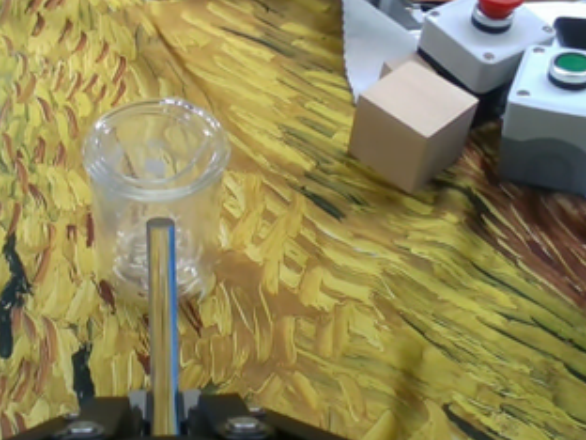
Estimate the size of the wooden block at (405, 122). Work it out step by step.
Physical size ≈ 8.7 cm
Edge pixels: (361, 94), (458, 156)
Apparent size = sqrt((458 - 361)^2 + (156 - 94)^2) = 115 px
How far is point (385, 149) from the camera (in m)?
0.602
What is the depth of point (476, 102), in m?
0.590
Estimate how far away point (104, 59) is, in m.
0.705
